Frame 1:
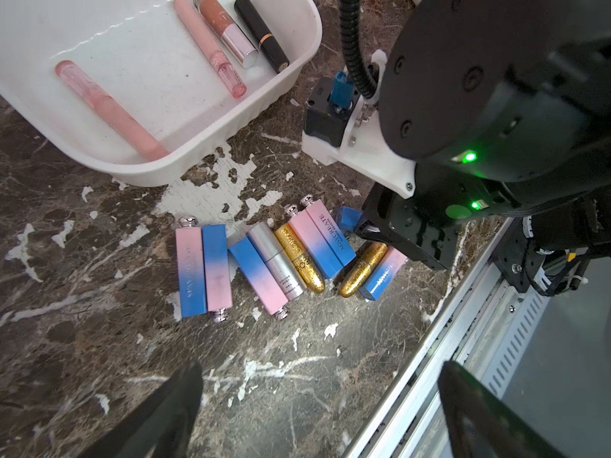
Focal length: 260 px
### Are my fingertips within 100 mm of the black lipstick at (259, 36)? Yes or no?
No

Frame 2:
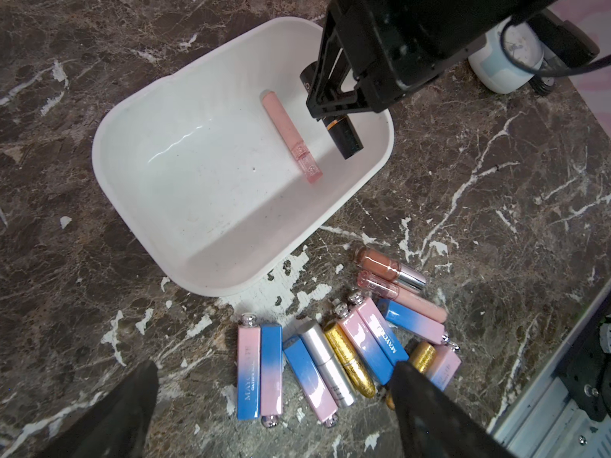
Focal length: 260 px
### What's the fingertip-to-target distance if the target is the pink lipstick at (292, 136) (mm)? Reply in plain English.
I estimate 229 mm.

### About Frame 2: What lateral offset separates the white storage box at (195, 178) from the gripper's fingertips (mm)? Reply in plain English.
80 mm left, roughly.

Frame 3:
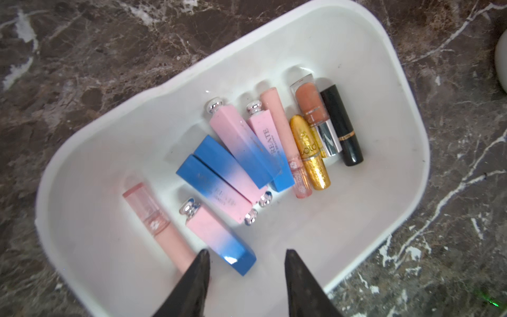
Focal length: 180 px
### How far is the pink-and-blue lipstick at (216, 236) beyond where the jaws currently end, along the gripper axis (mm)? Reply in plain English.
Around 47 mm to go.

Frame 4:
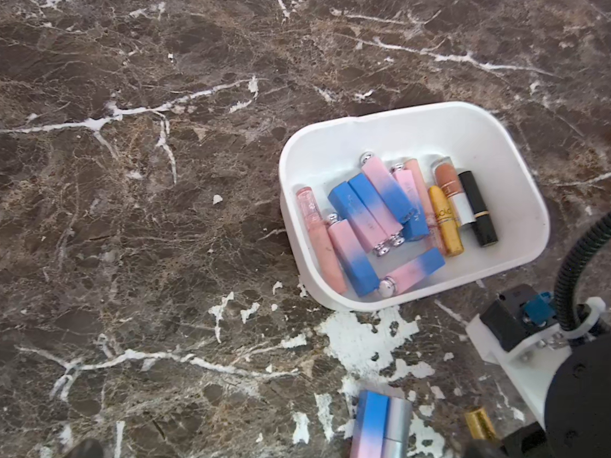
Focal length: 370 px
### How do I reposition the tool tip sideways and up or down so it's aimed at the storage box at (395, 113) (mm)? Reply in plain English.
Shift it 109 mm right and 38 mm up.

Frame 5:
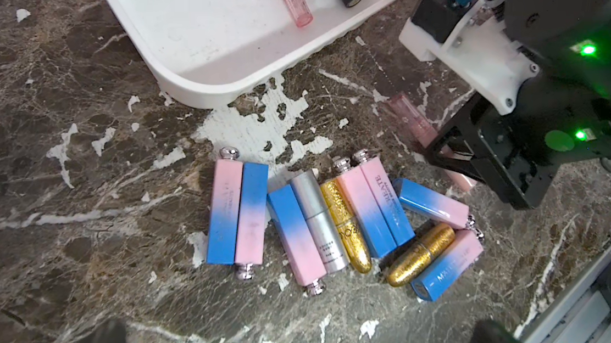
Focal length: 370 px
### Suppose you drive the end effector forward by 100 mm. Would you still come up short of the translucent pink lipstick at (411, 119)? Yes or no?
Yes

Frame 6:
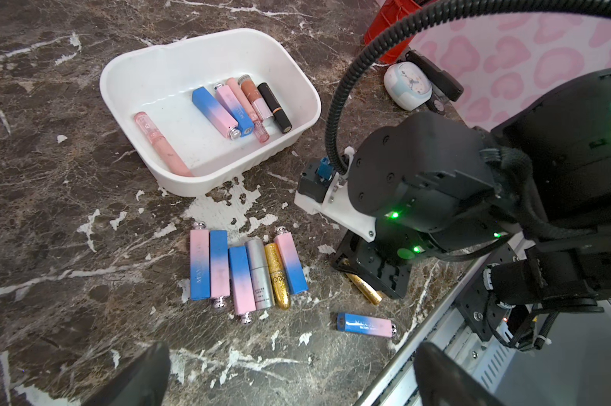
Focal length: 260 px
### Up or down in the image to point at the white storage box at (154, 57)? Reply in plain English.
The answer is up.

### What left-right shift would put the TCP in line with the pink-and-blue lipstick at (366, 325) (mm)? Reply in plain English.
92 mm right, approximately.

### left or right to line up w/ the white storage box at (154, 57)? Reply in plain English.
Should be left.

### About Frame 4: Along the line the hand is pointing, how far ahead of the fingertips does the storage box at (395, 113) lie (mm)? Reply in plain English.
Roughly 309 mm.

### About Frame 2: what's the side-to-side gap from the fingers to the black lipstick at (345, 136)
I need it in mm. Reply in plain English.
Just about 62 mm right.

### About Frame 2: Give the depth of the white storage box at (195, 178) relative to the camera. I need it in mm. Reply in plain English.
The camera is 259 mm from the white storage box at (195, 178).

